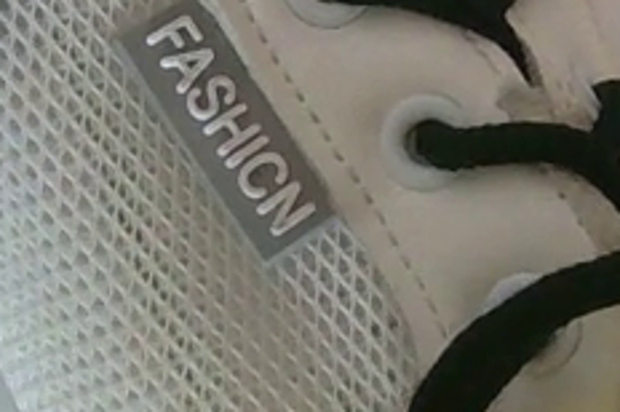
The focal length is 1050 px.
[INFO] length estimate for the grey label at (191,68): 2.6 centimeters.
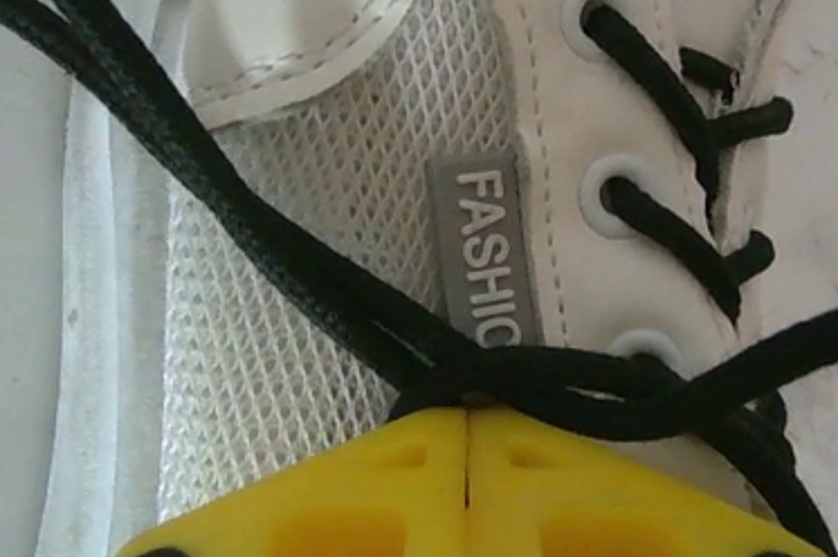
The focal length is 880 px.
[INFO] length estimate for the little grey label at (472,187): 2.0 centimeters.
